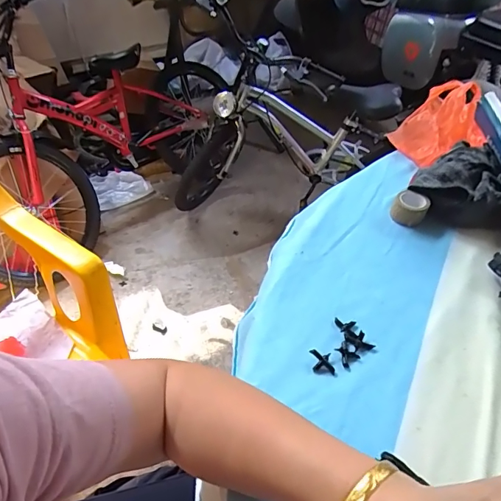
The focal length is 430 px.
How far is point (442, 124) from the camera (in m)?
0.559
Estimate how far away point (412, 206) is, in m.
0.481
